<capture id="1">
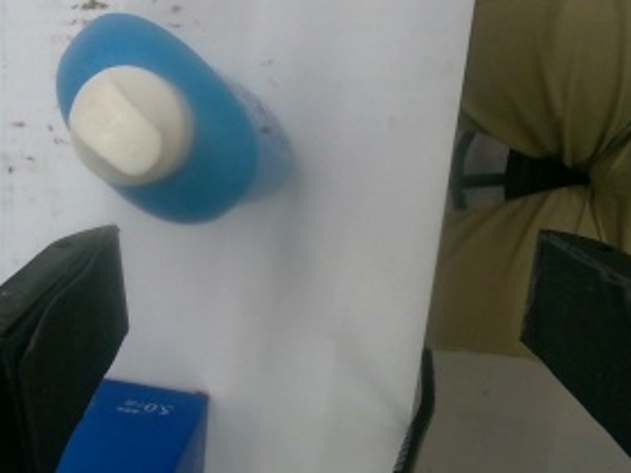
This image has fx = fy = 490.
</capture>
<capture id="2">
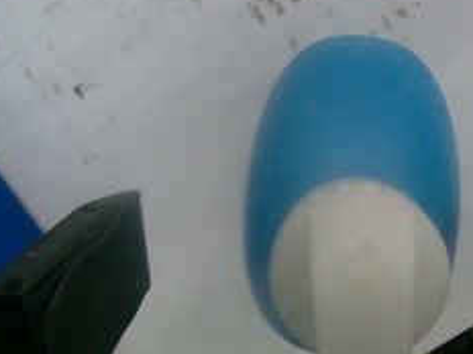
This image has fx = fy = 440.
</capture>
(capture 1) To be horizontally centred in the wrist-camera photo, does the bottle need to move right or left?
right
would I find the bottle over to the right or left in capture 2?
right
